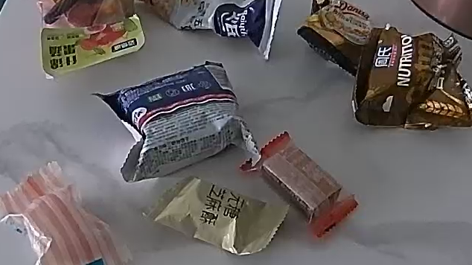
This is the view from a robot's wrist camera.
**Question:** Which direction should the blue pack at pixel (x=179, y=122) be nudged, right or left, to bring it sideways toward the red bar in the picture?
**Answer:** right

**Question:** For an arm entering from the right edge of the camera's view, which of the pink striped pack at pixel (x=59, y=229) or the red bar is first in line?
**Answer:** the red bar

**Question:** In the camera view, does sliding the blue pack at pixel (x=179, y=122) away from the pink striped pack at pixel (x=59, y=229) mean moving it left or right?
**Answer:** right

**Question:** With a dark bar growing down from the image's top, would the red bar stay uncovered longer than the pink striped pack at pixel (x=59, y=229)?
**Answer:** no

